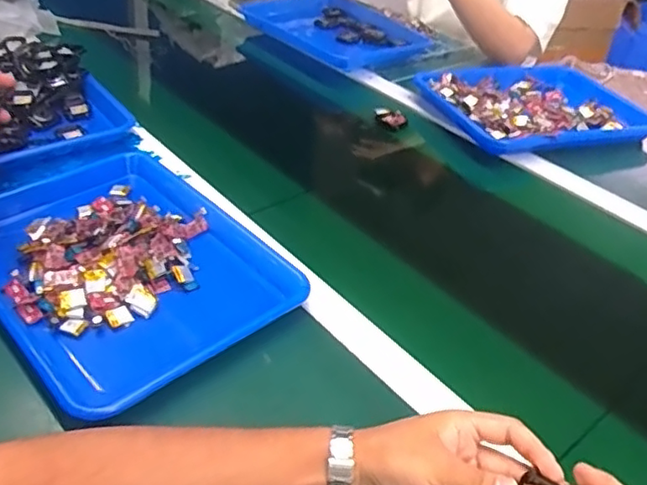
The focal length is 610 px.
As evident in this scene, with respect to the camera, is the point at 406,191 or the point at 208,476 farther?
the point at 406,191

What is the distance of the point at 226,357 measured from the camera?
51.4 centimetres

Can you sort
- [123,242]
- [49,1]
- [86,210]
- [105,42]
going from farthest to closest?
[49,1] → [105,42] → [86,210] → [123,242]

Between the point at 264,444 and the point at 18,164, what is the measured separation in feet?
1.643

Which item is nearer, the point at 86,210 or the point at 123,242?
the point at 123,242

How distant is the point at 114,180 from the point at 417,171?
82.3 centimetres

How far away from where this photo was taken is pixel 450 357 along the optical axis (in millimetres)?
693

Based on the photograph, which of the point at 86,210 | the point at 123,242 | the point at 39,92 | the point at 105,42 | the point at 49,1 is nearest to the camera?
the point at 123,242

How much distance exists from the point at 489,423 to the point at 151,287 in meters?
0.333

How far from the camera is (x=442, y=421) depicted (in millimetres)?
426

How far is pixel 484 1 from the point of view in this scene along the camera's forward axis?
1043 mm

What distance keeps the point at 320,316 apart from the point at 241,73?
0.978 meters

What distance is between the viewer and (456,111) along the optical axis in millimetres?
929

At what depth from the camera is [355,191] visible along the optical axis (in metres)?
1.487

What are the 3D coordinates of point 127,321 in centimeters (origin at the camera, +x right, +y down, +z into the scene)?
(-17.9, 7.3, 55.3)

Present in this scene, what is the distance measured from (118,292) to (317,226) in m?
0.268

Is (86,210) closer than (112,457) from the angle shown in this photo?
No

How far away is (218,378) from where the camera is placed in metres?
0.511

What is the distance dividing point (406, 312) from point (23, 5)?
84.7 centimetres

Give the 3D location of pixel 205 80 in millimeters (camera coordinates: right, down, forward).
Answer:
(-284, -387, 1460)

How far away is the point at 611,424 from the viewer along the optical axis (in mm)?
535

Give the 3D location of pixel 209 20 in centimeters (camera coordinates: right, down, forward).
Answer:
(-24.6, -47.9, 131.4)

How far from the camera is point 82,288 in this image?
21.96 inches
